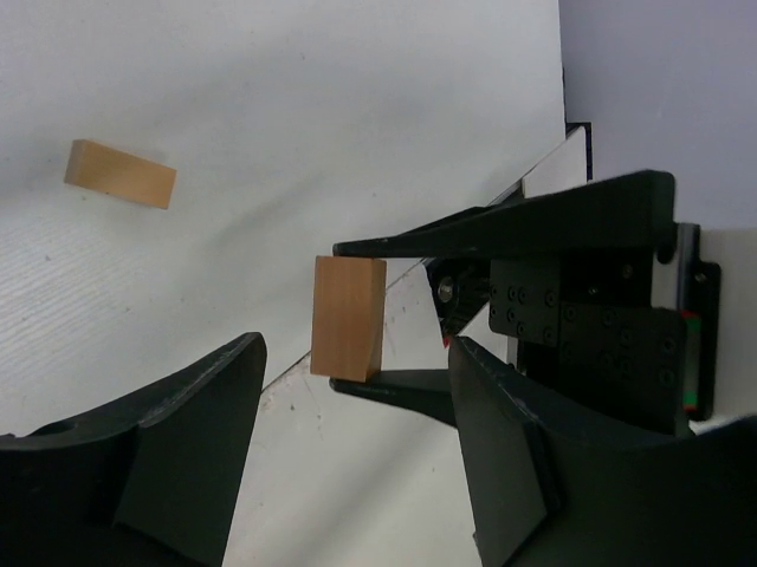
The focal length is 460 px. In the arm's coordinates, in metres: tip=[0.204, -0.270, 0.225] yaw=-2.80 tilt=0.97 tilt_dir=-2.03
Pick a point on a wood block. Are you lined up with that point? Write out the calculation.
Wood block: at (350, 284)
Going straight down, the gripper lands at: (128, 258)
Error right in the image ≈ 0.025 m
Error up in the image ≈ 0.009 m (measured parallel to the ground, though from here the point appears below the landing spot)
Image right, in the arm's axes = (cos(yaw), sin(yaw)) = (cos(-2.80), sin(-2.80)) = (-0.942, -0.335)
Image up, in the arm's axes = (-sin(yaw), cos(yaw)) = (0.335, -0.942)
Move = error right × image right + error up × image up = 0.025 × (-0.942, -0.335) + 0.009 × (0.335, -0.942) = (-0.021, -0.017) m
New position = tip + move = (0.204, -0.270) + (-0.021, -0.017) = (0.183, -0.287) m
Length of the move = √((-0.021)² + (-0.017)²) = 0.027 m
Lined up (within 0.02 m)? 0.027 ≥ 0.02, so no
